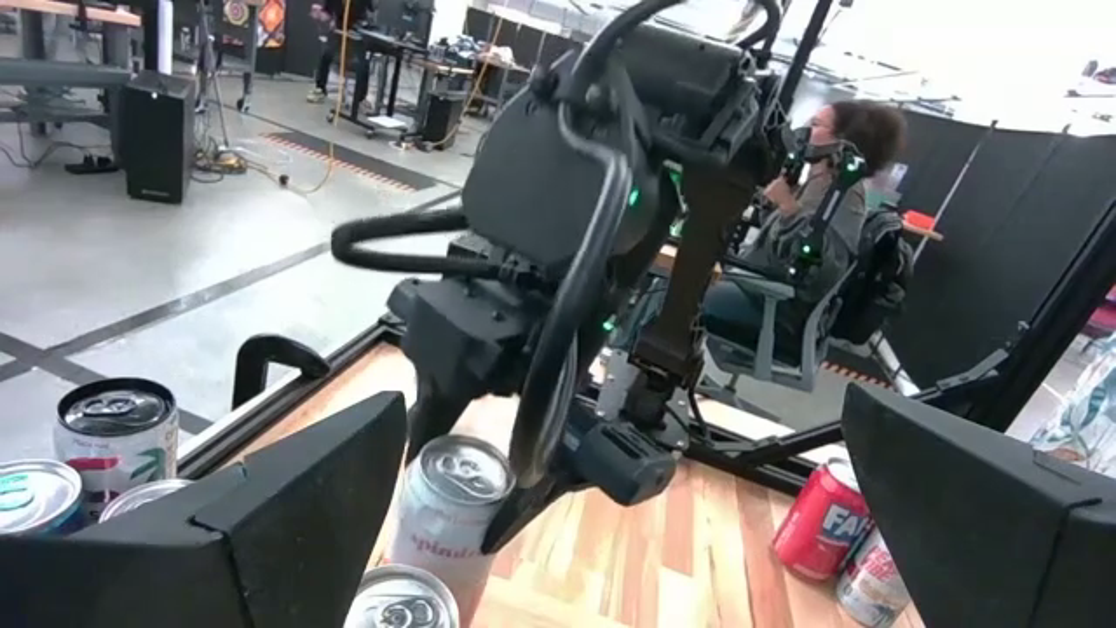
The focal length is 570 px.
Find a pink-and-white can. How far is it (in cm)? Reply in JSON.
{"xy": [459, 480], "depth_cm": 30.4}
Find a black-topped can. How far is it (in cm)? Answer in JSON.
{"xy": [117, 412], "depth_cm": 32.2}
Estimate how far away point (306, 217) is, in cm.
361.9
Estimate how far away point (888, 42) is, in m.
4.35
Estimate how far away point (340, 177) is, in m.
4.55
